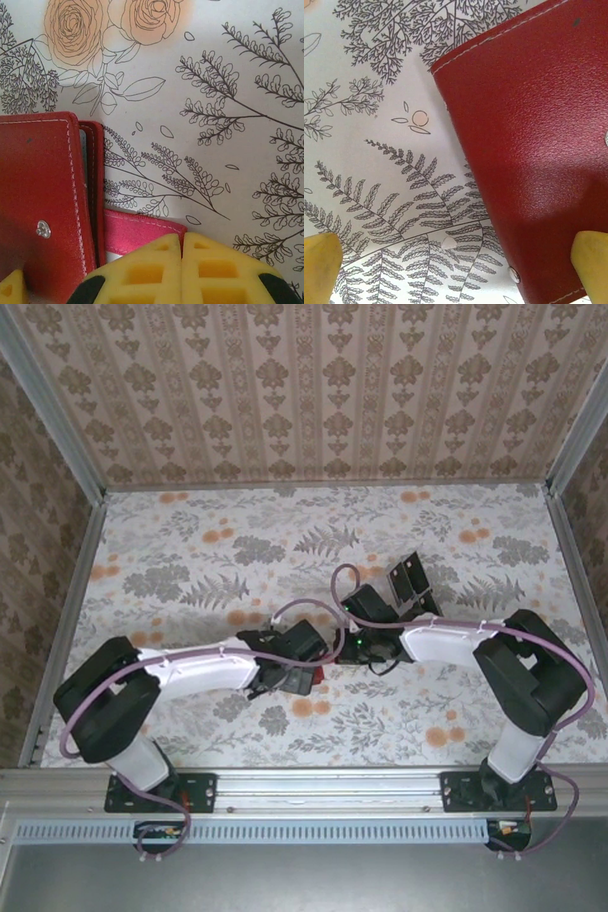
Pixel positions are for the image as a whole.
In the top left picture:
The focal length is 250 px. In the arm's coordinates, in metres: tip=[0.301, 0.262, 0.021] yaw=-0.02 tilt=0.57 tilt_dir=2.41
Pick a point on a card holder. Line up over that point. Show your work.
Card holder: pixel (30, 189)
Where the gripper would land: (189, 238)
Gap right in the image ≈ -0.073 m
Gap up in the image ≈ 0.017 m
Image right, in the arm's axes = (cos(yaw), sin(yaw)) = (cos(-0.02), sin(-0.02)) = (1.000, -0.020)
Image up, in the arm's axes = (-sin(yaw), cos(yaw)) = (0.020, 1.000)
Move = gap right × image right + gap up × image up = -0.073 × (1.000, -0.020) + 0.017 × (0.020, 1.000) = (-0.073, 0.018) m
Goal = tip + move = (0.301, 0.262) + (-0.073, 0.018) = (0.228, 0.280) m
Length of the move = √((-0.073)² + 0.018²) = 0.075 m
Lined up to begin with (within 0.02 m)? 0.075 ≥ 0.02, so no
